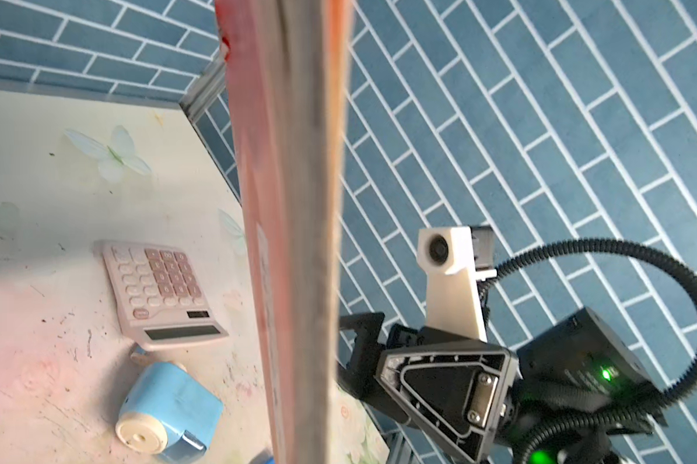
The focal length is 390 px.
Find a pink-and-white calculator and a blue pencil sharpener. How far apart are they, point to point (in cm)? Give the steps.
Pink-and-white calculator: at (167, 317), depth: about 45.4 cm
Blue pencil sharpener: at (170, 412), depth: about 36.9 cm
Gap across the image: about 7.9 cm
Depth gap = 45.4 - 36.9 = 8.5 cm
Total distance = sqrt(gap across the image^2 + depth gap^2) = sqrt(7.9^2 + 8.5^2) = 11.6 cm
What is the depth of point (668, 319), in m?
0.561
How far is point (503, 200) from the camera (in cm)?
61.1
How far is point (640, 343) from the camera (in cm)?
58.3
